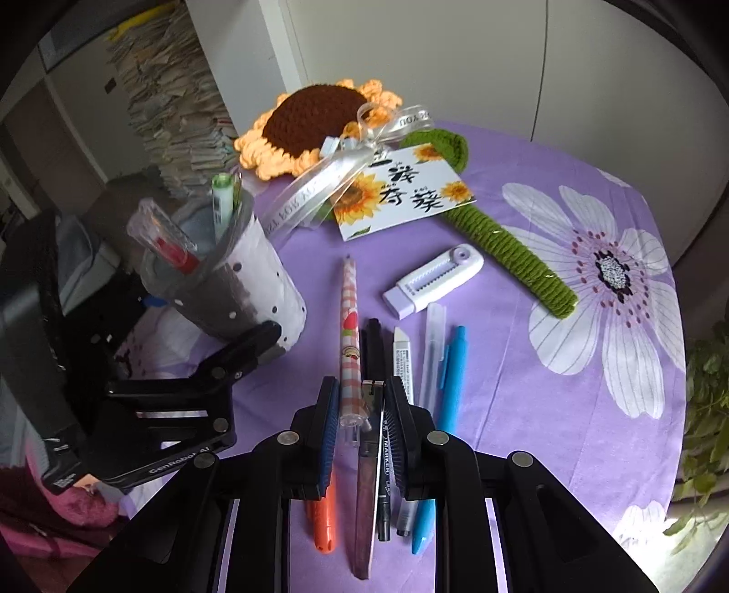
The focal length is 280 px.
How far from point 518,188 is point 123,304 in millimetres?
353

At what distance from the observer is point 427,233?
0.222 metres

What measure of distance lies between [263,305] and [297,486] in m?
0.102

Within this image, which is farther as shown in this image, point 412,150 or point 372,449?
point 412,150

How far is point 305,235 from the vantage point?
239 mm

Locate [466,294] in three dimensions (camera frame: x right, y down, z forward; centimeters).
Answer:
(7.4, -1.2, 19.1)

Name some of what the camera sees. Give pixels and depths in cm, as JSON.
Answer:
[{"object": "sunflower", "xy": [314, 121], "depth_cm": 24.1}, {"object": "tablecloth", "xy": [523, 410], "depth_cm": 14.6}, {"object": "checked pen", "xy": [349, 338], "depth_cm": 14.6}]

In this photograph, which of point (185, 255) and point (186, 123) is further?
point (186, 123)

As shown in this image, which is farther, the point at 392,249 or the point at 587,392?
the point at 392,249

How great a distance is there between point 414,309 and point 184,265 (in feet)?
0.456

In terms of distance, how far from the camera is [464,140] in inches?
9.82

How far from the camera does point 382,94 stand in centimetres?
26.4

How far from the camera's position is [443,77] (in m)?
0.397

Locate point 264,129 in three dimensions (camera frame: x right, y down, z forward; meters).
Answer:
(-0.117, -0.218, 0.271)

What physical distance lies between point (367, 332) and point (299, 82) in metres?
0.671

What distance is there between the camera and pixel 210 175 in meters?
1.012

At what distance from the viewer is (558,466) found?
12.3 centimetres

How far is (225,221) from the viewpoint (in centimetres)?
11.5
